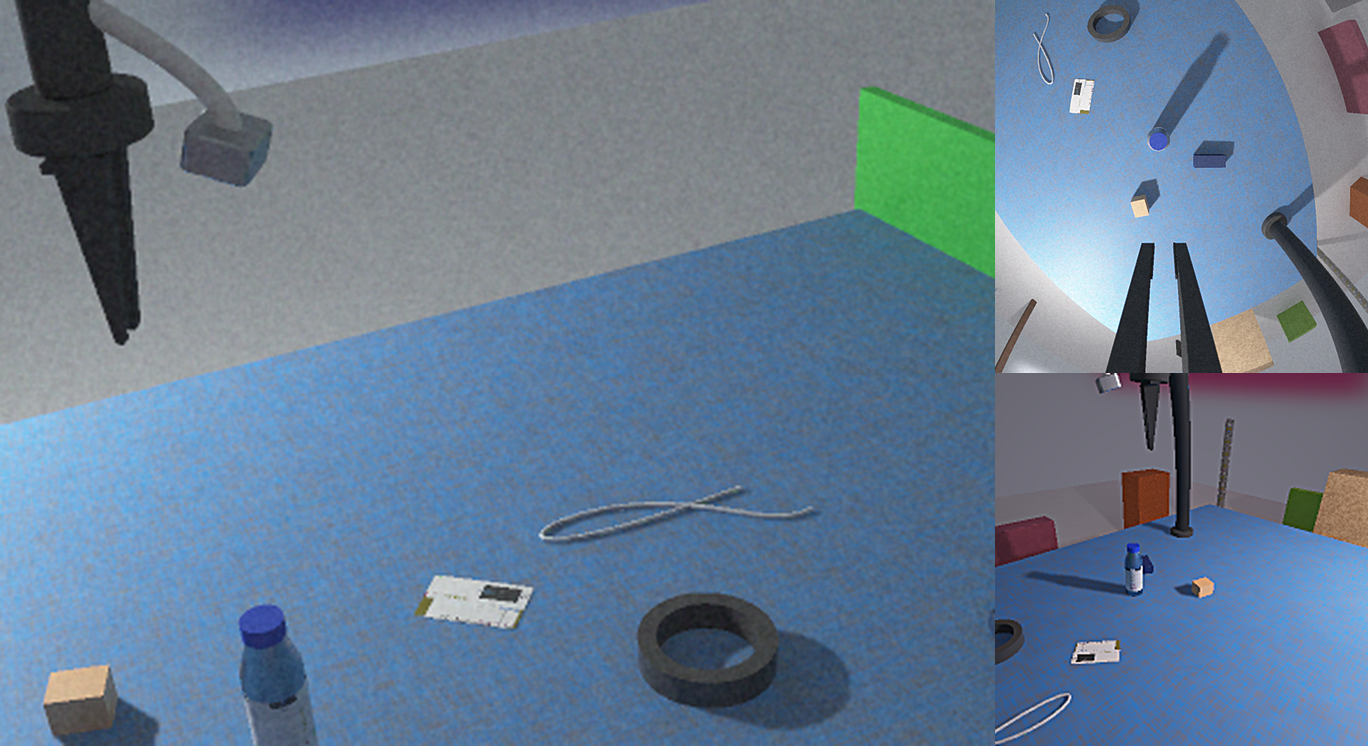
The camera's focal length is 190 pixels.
Tell me which of the card seen at (1081, 96) and point (1284, 12) sits nearer to the lens.
Options: point (1284, 12) | the card seen at (1081, 96)
the card seen at (1081, 96)
Where along the depth axis is the block seen at (1209, 160), counting from the camera?
Options: 0.843 m | 0.439 m
0.439 m
What distance is the bottle seen at (1158, 139) from the camera at?
Options: 0.173 m | 0.531 m | 0.303 m | 0.931 m
0.303 m
How much larger is the depth of point (1260, 167) than that of point (1318, 301)?
Options: 0.130 m | 0.249 m
0.249 m
So how far away from us is point (1105, 273) in this picture?
Options: 0.551 m | 0.305 m | 0.168 m | 0.093 m
0.551 m
Now find how far the card seen at (1081, 96) is from the block seen at (1209, 160).
Options: 0.345 m | 1.537 m | 3.243 m | 0.728 m
0.345 m
What distance is point (1134, 34) from the camera at?
Options: 0.337 m | 0.157 m
0.337 m
Judging from the image, how far is the bottle seen at (1158, 139) from point (1260, 167)?
Options: 0.311 m | 0.440 m | 0.219 m
0.311 m
